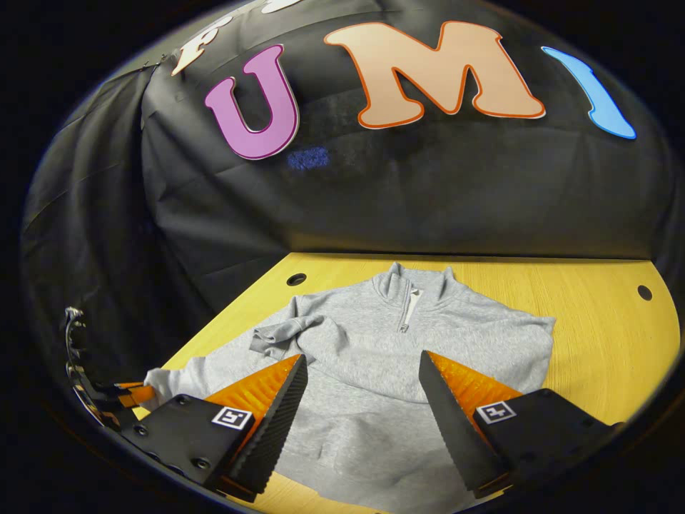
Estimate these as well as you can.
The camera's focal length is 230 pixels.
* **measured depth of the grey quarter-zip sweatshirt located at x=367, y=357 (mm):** 303
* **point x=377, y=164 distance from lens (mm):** 443
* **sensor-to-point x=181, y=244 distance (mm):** 693
